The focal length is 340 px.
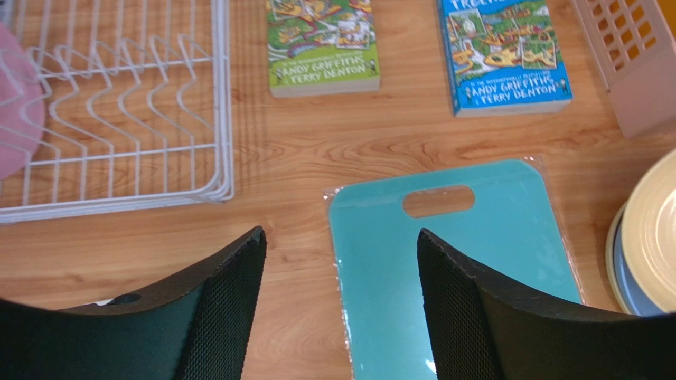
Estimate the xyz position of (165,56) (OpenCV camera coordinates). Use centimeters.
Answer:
(-22.5, -17.3, 43.2)

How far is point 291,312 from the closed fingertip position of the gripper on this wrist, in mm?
243

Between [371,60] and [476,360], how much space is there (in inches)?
14.85

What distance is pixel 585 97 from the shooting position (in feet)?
1.395

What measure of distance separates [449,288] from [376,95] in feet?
1.157

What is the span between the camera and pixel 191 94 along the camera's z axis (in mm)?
421

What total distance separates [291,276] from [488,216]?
0.230 metres

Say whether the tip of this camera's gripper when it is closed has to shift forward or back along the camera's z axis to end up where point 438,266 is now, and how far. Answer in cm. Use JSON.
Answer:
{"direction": "back", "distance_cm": 3.4}

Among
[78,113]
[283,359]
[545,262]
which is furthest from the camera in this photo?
[78,113]

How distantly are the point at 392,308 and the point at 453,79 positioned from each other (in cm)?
27.5

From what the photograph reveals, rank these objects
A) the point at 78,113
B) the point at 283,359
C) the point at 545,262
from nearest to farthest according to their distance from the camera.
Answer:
the point at 283,359
the point at 545,262
the point at 78,113

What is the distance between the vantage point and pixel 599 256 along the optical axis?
1.239 ft

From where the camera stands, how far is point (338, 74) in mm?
401

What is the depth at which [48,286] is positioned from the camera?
0.365 meters

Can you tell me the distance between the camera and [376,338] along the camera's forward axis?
355mm

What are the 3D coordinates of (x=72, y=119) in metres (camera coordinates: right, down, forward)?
(-0.327, -0.089, 0.409)

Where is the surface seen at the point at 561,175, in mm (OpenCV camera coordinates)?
(257, -21, 400)

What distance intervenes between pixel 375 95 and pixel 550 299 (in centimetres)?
37.6

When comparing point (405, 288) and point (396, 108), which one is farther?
point (396, 108)

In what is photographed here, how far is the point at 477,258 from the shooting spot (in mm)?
376

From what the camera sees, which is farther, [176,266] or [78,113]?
[78,113]

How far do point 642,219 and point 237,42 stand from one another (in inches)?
19.69

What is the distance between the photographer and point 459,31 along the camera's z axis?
42.0cm

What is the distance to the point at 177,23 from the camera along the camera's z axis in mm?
444

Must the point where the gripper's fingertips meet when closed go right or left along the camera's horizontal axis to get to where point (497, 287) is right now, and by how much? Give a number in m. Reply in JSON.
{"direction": "right", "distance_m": 0.039}

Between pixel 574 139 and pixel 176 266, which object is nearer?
pixel 176 266

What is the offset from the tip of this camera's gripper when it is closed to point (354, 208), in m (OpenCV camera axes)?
(0.014, -0.001, 0.239)
